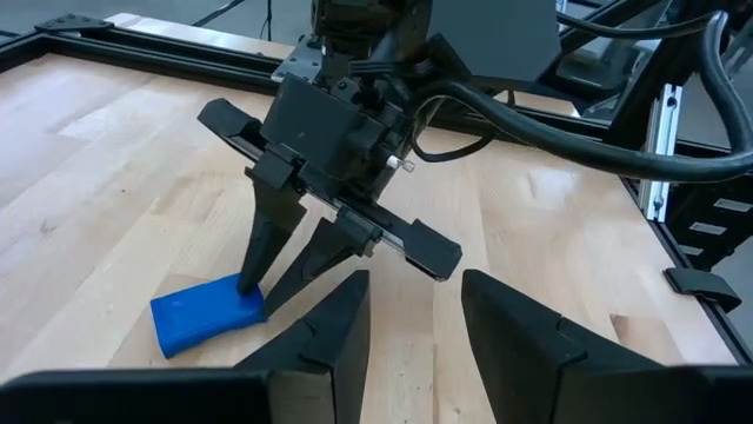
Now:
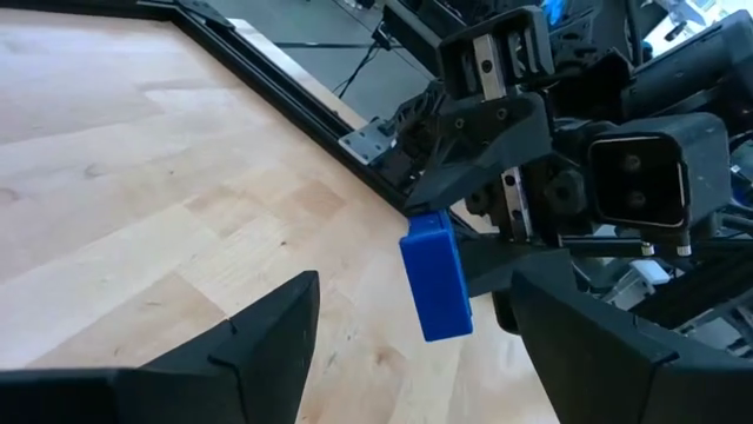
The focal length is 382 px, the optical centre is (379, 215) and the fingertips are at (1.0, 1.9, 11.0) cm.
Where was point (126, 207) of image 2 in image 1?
[96, 242]
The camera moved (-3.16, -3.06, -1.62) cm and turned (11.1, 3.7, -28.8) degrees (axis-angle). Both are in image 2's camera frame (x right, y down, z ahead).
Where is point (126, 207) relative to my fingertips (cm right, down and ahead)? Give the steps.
Match in image 1: (96, 242)
Lens distortion: small
Corrected for the turn = (96, 242) rotated by (-11.1, -3.7, 28.8) degrees = (63, 163)
Shift in x = 63 - 126 = -63 px
Pixels from centre = 63 - 379 = -316 px
Depth = (focal length × move right - pixels from centre × move ahead) / shift = (382 × (-3.16) - (-316) × (-1.62)) / (-63) = (-1207.12 - 511.92) / (-63) = -1719.04 / (-63) = 27.3 cm
Right of the camera ≈ -18.3 cm
Down from the camera ≈ -0.6 cm
Offset = (right, down, depth) - fingertips = (-18.3, -0.6, 27.3) - (1.0, 1.9, 11.0) = (-19.3, -2.5, 16.3) cm
Between the fingers? no
